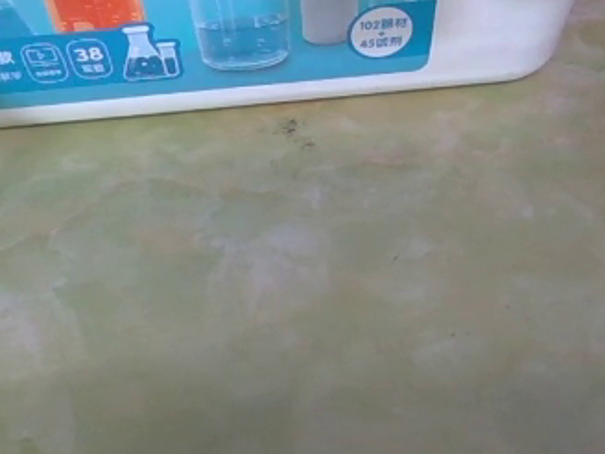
Q1. What's the range from the camera to the point at column 327, row 357? Use a full sentence.
A1. From the lens, the point at column 327, row 357 is about 181 mm away.

Q2. What distance separates the point at column 581, row 37 from the camera? Use a full sentence.
A2. The image puts the point at column 581, row 37 at a depth of 262 mm.

Q3. I need to know which of the point at column 506, row 370 and the point at column 557, row 207 is farther from the camera. Use a full sentence.
A3. Between the point at column 506, row 370 and the point at column 557, row 207, the greater distance from the camera belongs to the point at column 557, row 207.

Q4. how far away is the point at column 10, row 71 from the camera in this shot
Use a full sentence.
A4. The distance between the lens and the point at column 10, row 71 is 215 mm.

Q5. Depth estimate for the point at column 439, row 191, please. Use a full sentence.
A5. The z-distance from the camera to the point at column 439, row 191 is 216 mm.

